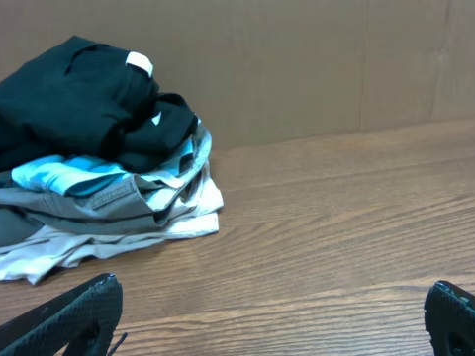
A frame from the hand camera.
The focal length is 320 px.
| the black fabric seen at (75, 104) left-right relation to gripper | Left |
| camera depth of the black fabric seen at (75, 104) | 13 inches |
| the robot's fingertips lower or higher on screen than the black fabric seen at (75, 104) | Lower |
